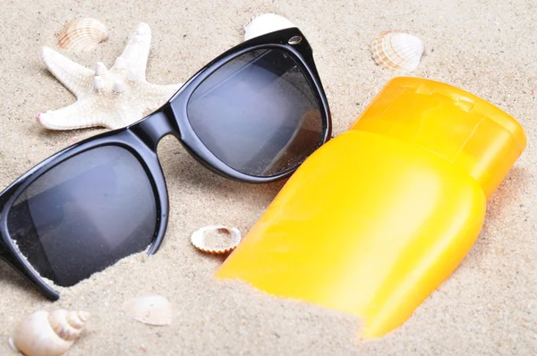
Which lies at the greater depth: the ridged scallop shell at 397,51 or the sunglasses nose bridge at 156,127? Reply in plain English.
It would be the ridged scallop shell.
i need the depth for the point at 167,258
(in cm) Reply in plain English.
Depth: 34.4 cm.
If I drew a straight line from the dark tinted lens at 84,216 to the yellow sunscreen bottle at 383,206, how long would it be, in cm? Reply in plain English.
About 11.3 cm, straight-line.
